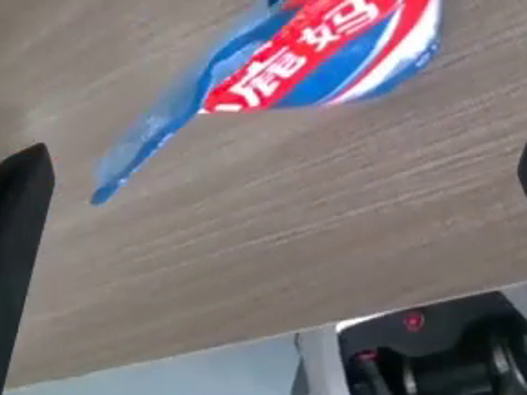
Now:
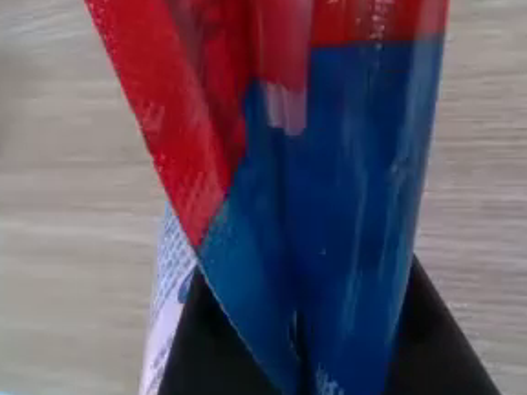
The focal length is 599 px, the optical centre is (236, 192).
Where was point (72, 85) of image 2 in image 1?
[48, 105]
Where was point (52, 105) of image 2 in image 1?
[38, 125]
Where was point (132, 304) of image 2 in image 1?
[135, 246]
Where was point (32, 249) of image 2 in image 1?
[54, 240]
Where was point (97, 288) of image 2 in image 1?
[108, 246]
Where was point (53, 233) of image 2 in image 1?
[66, 219]
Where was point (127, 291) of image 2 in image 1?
[129, 238]
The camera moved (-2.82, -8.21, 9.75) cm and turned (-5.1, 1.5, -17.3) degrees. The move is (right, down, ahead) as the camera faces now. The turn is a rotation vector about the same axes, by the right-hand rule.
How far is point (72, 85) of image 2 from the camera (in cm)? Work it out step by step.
Match in image 1: (48, 105)
Lens distortion: small
With the camera's turn undone = (48, 105) rotated by (5.1, -1.5, 17.3) degrees = (70, -7)
Disparity in y = -7 - 85 = -92 px
Pixels from centre = -7 - 192 = -199 px
Depth = (focal length × move down - pixels from centre × move ahead) / disparity = (599 × (-8.21) - (-199) × 9.75) / (-92) = (-4917.79 - (-1940.25)) / (-92) = -2977.54 / (-92) = 32.4 cm
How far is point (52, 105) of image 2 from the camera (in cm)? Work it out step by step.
Match in image 1: (38, 125)
Lens distortion: small
With the camera's turn undone = (38, 125) rotated by (5.1, -1.5, 17.3) degrees = (55, 10)
Disparity in y = 10 - 105 = -95 px
Pixels from centre = 10 - 192 = -182 px
Depth = (focal length × move down - pixels from centre × move ahead) / disparity = (599 × (-8.21) - (-182) × 9.75) / (-95) = (-4917.79 - (-1774.5)) / (-95) = -3143.29 / (-95) = 33.1 cm
